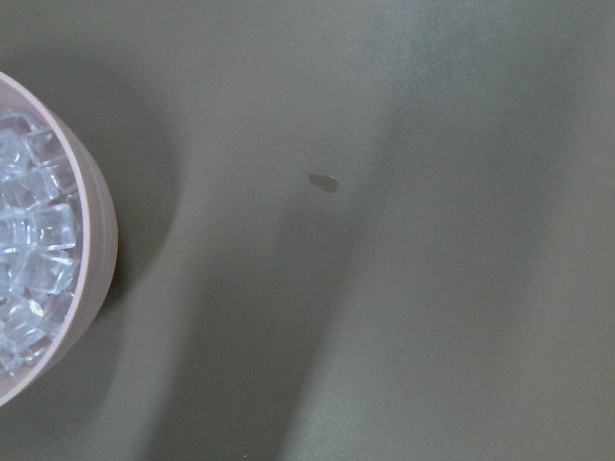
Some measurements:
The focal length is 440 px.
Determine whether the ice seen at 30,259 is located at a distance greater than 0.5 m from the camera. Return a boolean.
False
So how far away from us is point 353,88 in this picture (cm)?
31.6
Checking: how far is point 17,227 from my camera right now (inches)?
10.5
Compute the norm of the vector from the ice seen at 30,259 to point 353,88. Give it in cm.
23.6
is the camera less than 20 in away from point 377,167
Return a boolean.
True
